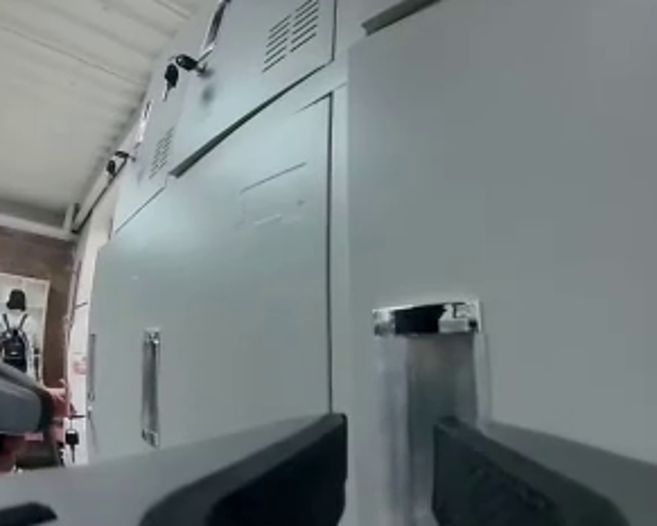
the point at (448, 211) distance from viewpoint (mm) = 136
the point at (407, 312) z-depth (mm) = 144
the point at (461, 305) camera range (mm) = 130
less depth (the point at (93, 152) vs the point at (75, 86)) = point at (75, 86)
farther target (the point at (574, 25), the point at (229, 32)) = point at (229, 32)
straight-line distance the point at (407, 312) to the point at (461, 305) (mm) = 24
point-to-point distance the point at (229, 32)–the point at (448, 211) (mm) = 403
